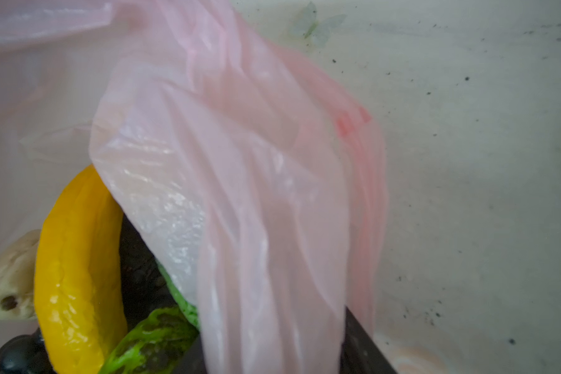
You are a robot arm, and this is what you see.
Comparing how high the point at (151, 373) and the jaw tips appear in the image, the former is lower.
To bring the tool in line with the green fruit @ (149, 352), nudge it left.
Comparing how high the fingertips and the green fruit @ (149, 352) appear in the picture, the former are higher.
